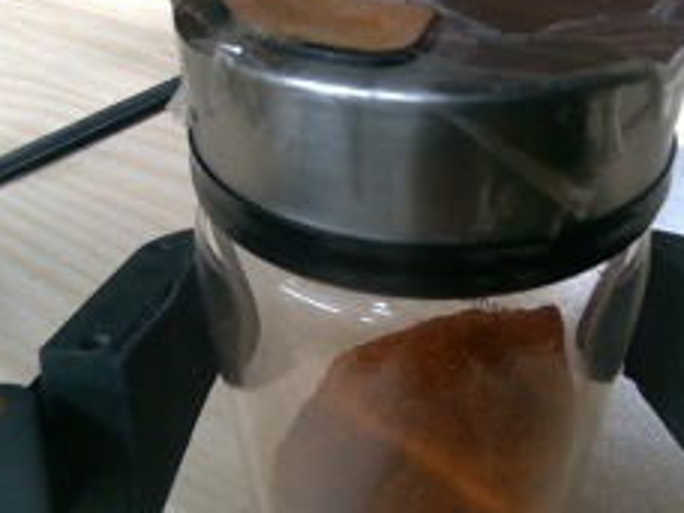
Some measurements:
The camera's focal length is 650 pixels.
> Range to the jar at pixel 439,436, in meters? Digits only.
0.075
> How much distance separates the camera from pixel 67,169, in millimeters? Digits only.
319
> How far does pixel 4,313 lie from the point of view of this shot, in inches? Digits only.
9.6
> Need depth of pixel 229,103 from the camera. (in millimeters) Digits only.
63
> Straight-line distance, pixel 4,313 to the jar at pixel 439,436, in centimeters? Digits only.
21.6
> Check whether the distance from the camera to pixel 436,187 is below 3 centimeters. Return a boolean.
False
